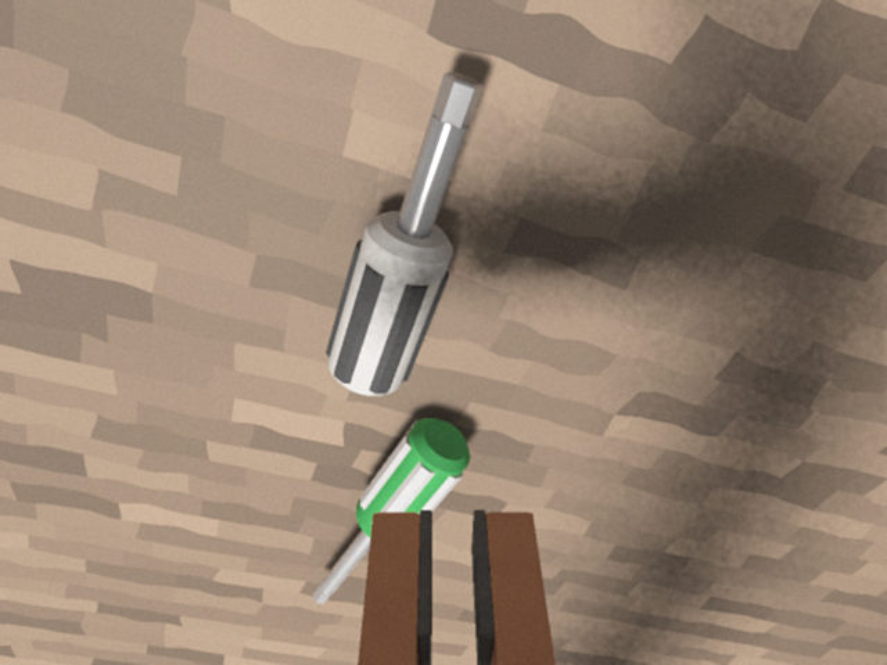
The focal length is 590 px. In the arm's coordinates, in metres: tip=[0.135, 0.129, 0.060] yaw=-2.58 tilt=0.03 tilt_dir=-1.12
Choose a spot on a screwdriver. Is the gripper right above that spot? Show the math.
Screwdriver: at (402, 261)
Where the gripper would land: (446, 292)
Gap right in the image ≈ -0.012 m
Gap up in the image ≈ 0.026 m
Image right, in the arm's axes = (cos(yaw), sin(yaw)) = (cos(-2.58), sin(-2.58)) = (-0.846, -0.533)
Image up, in the arm's axes = (-sin(yaw), cos(yaw)) = (0.533, -0.846)
Move = gap right * image right + gap up * image up = -0.012 * (-0.846, -0.533) + 0.026 * (0.533, -0.846) = (0.024, -0.016) m
Target = tip + move = (0.135, 0.129) + (0.024, -0.016) = (0.159, 0.113) m
Distance to move = sqrt(0.024^2 + (-0.016)^2) = 0.029 m
Lined up (within 0.02 m)? 0.029 >= 0.02, so no
